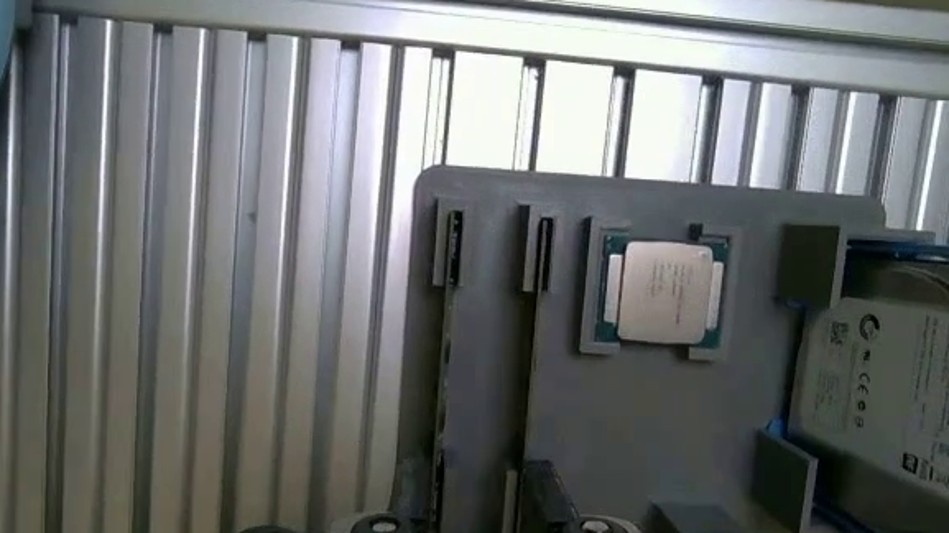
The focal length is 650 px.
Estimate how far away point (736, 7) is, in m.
0.28
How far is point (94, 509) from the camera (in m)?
0.29
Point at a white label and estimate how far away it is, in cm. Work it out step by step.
Position in the image: (870, 398)
Endpoints: (869, 461), (887, 303)
Span in the image = sqrt((887 - 869)**2 + (461 - 303)**2) = 159 px
Real span ~ 5.9 cm
Distance = focal length * real span / span in the image = 650 * 5.9 / 159 = 24.1 cm
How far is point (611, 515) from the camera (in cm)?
29.2
